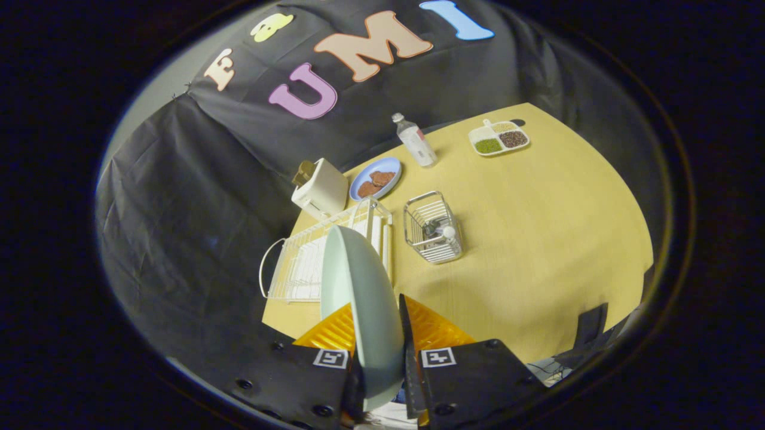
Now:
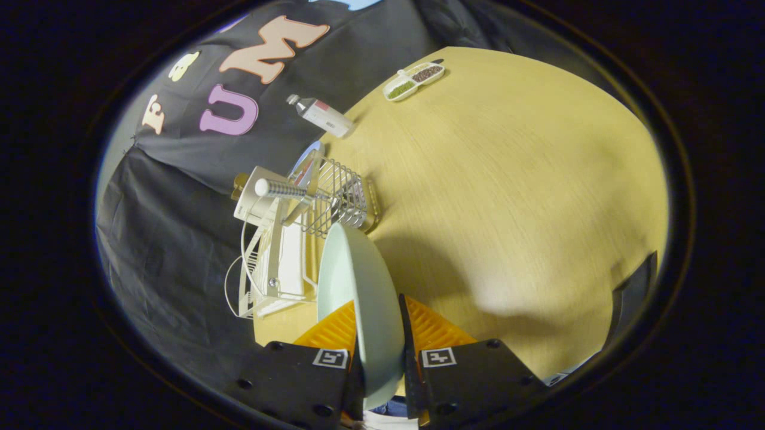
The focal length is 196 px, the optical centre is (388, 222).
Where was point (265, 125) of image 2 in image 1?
[334, 118]
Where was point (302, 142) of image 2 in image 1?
[363, 145]
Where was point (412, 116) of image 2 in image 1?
[495, 176]
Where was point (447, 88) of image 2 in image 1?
[525, 160]
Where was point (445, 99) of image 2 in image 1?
[522, 172]
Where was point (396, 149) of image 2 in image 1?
[480, 200]
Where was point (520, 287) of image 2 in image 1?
[538, 303]
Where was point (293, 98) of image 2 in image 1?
[399, 118]
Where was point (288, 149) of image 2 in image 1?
[348, 148]
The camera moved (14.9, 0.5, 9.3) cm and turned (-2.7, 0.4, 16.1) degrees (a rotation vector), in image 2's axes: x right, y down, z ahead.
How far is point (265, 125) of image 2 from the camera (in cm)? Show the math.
Match in image 1: (334, 118)
Lens distortion: too large to triangulate
Depth by eye ≈ 60.7 cm
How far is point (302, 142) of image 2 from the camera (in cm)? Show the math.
Match in image 1: (363, 145)
Lens distortion: too large to triangulate
Depth by eye ≈ 75.8 cm
